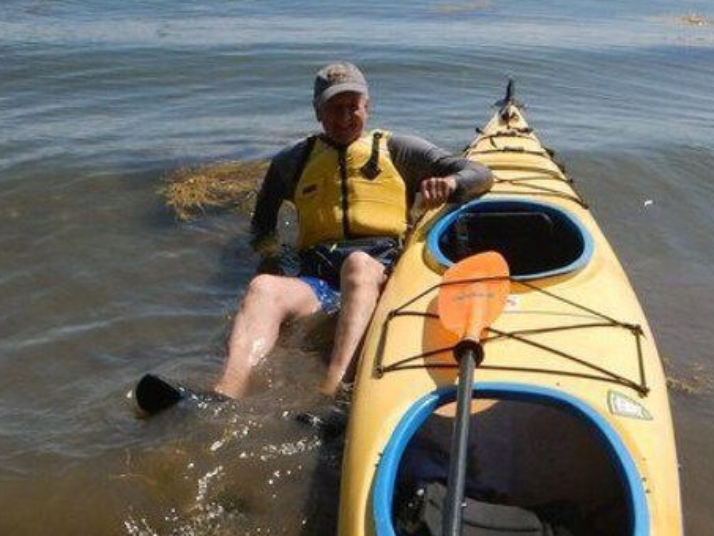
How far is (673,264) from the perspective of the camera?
6537 millimetres

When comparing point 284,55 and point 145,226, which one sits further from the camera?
point 284,55

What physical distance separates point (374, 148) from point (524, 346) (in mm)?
1983

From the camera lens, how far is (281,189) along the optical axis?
5.59 meters

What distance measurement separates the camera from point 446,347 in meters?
3.76

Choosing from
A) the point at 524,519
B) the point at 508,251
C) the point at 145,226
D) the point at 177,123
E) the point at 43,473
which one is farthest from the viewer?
the point at 177,123

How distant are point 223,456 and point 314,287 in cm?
132

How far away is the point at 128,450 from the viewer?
4.31 metres

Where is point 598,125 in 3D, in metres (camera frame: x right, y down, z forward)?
(2.56, -1.52, 9.49)

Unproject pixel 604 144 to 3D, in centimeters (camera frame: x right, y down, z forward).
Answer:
(246, -124, 888)

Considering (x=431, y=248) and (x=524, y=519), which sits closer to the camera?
(x=524, y=519)

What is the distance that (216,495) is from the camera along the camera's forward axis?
4019mm

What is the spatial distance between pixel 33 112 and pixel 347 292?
5.98 m

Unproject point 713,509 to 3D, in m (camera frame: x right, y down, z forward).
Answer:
(1.61, 1.09, 4.06)

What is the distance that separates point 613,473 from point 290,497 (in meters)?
1.44

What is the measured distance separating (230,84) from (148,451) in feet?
23.5

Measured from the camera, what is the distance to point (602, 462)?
11.5 feet

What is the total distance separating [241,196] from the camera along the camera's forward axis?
745cm

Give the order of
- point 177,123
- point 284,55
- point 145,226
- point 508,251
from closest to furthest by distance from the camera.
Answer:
1. point 508,251
2. point 145,226
3. point 177,123
4. point 284,55

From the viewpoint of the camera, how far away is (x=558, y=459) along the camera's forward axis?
3.67 meters

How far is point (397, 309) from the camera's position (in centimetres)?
420

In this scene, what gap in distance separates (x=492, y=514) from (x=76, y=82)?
344 inches
